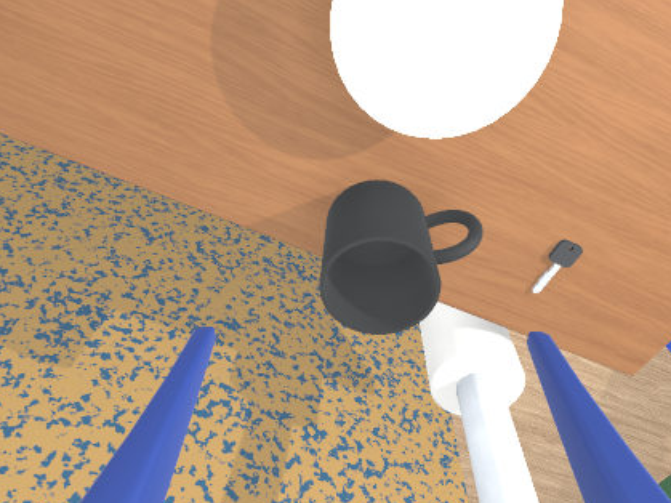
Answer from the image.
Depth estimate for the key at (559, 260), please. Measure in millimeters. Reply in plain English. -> Roughly 410 mm.
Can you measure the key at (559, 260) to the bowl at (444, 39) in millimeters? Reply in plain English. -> It's about 207 mm.
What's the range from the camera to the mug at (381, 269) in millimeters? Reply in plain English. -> Maybe 415 mm.
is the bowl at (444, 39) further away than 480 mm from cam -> no
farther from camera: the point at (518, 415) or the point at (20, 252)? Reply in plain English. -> That's the point at (518, 415).
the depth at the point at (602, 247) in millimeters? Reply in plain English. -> About 406 mm.
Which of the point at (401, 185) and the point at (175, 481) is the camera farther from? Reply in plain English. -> The more distant is the point at (175, 481).
